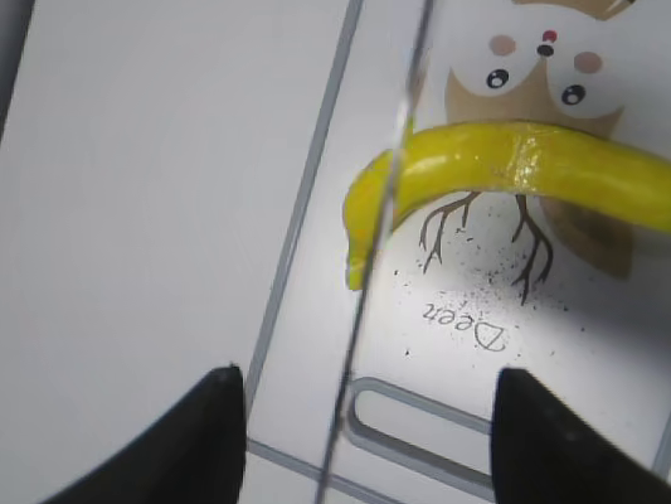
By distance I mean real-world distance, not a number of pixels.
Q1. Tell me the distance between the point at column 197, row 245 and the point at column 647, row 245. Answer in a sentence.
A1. Taking depth into account, the point at column 197, row 245 and the point at column 647, row 245 are 25.1 cm apart.

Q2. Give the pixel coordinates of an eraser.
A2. I don't see any eraser in this image.

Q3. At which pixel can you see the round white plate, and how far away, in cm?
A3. I can't find the round white plate in this picture.

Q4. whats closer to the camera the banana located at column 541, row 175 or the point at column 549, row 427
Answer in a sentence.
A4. The nearer to the camera, of the banana located at column 541, row 175 and the point at column 549, row 427, is the point at column 549, row 427.

